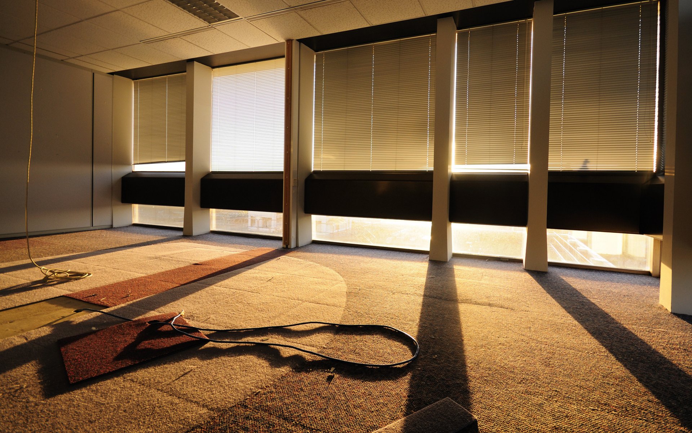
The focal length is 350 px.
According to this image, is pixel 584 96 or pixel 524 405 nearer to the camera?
pixel 524 405

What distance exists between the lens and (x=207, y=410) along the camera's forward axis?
144cm

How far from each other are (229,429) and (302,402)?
318 mm

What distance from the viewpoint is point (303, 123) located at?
5.61m

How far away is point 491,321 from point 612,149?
10.1 feet

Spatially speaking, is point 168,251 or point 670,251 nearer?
point 670,251

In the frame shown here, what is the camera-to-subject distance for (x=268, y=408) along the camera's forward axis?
1465 mm

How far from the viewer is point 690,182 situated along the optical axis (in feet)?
8.88

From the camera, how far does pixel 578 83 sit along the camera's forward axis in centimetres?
427

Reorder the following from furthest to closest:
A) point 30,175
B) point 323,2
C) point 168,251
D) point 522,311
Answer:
point 30,175
point 168,251
point 323,2
point 522,311

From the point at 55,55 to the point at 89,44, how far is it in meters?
1.06

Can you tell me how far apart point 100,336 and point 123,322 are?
0.24 meters

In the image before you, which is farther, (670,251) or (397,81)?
(397,81)

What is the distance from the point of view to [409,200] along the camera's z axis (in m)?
5.02

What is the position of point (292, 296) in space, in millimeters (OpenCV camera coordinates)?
(-463, 690, 3002)

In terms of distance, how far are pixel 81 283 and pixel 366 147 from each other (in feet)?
12.9

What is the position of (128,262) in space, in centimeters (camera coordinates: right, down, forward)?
(-264, 55, 421)

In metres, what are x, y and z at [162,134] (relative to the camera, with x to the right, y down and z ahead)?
(-3.88, -1.73, 7.32)

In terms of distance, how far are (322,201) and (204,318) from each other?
11.0 ft

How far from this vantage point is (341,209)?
216 inches

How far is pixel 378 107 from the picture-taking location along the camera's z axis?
5.33m

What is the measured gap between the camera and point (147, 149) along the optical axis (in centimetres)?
754

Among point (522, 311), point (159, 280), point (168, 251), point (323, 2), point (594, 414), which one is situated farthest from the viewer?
point (168, 251)
